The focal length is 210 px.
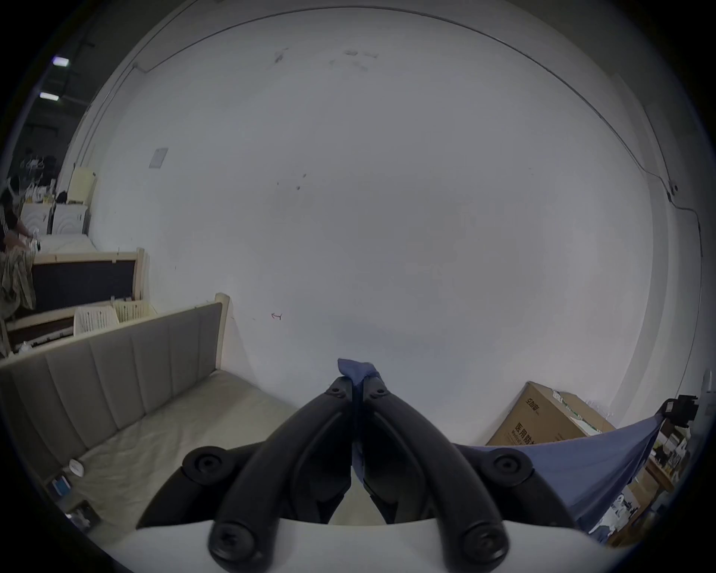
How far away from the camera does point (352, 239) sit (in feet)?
2.61

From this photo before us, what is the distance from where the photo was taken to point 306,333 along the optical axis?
2.803 ft

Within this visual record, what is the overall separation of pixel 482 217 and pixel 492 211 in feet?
0.20

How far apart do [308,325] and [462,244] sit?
692 mm

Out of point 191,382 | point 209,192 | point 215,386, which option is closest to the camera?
point 191,382

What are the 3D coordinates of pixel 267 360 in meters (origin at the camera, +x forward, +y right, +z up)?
(0.891, -0.419, -0.338)

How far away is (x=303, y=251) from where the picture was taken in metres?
0.82

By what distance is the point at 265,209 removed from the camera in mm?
824

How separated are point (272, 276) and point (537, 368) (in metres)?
1.32

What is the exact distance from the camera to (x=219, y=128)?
811 millimetres

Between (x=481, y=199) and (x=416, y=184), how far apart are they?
0.895ft

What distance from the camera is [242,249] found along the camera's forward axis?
0.85 metres

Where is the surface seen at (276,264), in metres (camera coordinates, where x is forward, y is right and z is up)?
(0.841, -0.339, 0.095)

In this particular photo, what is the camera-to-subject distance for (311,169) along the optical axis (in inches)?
30.92

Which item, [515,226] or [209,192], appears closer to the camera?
[515,226]

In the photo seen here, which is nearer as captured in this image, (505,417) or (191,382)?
(191,382)

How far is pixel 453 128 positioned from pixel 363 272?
75.8 centimetres

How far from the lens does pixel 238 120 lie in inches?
31.34

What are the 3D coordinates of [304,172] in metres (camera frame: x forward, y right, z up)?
(0.790, -0.226, 0.485)

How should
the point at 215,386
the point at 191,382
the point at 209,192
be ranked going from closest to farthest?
the point at 191,382, the point at 215,386, the point at 209,192

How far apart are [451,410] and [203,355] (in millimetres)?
1149

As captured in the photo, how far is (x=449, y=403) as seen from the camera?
81.4 cm

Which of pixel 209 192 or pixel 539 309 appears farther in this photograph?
pixel 209 192
